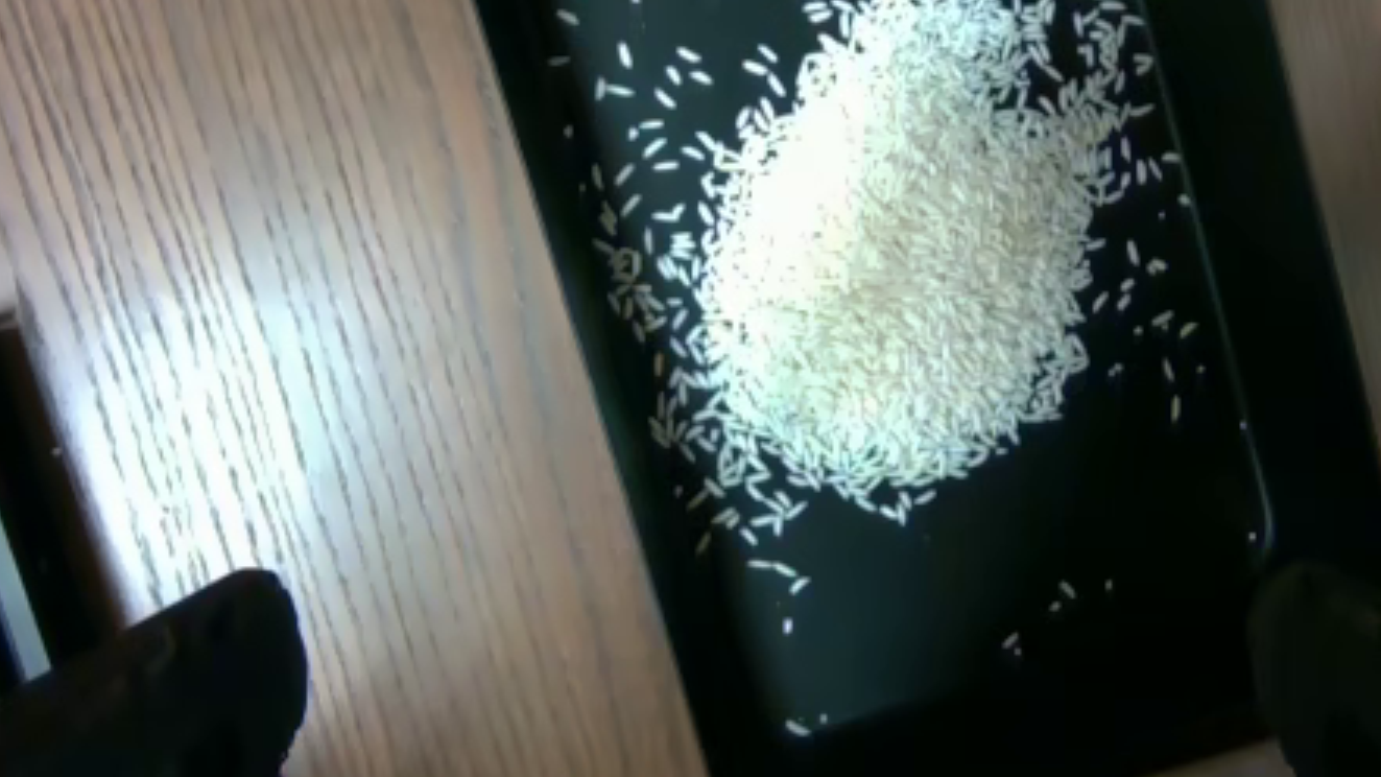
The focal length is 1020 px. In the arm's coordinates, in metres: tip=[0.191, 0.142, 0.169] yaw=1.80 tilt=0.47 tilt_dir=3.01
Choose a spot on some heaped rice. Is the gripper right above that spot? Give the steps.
Heaped rice: at (906, 230)
Where the gripper would land: (651, 376)
Gap right in the picture: about 0.068 m
Gap up in the picture: about 0.040 m
Picture right, in the arm's axes = (cos(yaw), sin(yaw)) = (cos(1.80), sin(1.80)) = (-0.227, 0.974)
Picture up, in the arm's axes = (-sin(yaw), cos(yaw)) = (-0.974, -0.227)
Move = gap right * picture right + gap up * picture up = 0.068 * (-0.227, 0.974) + 0.040 * (-0.974, -0.227) = (-0.054, 0.057) m
Target = tip + move = (0.191, 0.142) + (-0.054, 0.057) = (0.137, 0.199) m
Distance to move = sqrt((-0.054)^2 + 0.057^2) = 0.079 m
Lined up (within 0.02 m)? 0.079 >= 0.02, so no
